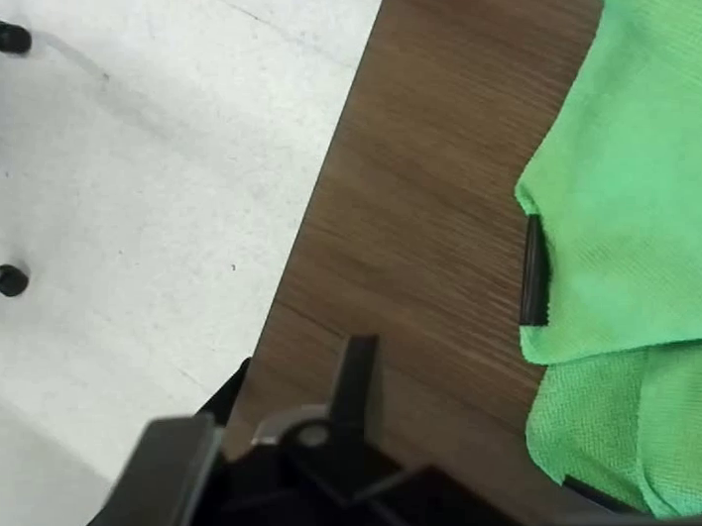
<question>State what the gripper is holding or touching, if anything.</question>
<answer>The gripper does not appear to be holding anything.</answer>
<question>Depth of the point at (278,465) from the viewer? Use cm. Answer in JSON.</question>
<answer>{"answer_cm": 12.2}</answer>
<question>Estimate depth: the towel at pixel (697,188). Use cm. Answer in JSON.</question>
<answer>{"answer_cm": 26.0}</answer>
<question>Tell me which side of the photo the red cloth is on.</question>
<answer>The cloth is green, on the right.</answer>
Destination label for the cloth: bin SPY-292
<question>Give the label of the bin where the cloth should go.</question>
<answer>Bin SPY-292</answer>
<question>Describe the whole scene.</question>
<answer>A brown wood-grain surface runs diagonally through the view, with bright green cloth with black strips along its edges lying on the right. To the left is a pale, speckled surface with two small black objects at the photo's edge. Dark, blurry gripper parts show at the bottom.</answer>
